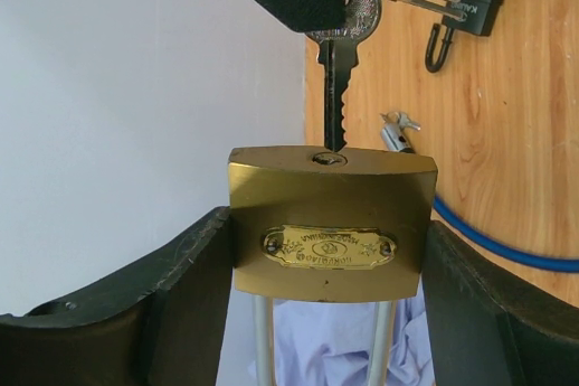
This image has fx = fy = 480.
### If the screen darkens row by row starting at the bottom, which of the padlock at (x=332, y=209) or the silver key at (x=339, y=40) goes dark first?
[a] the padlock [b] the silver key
[a]

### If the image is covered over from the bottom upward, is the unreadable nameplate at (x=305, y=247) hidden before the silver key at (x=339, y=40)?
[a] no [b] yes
[b]

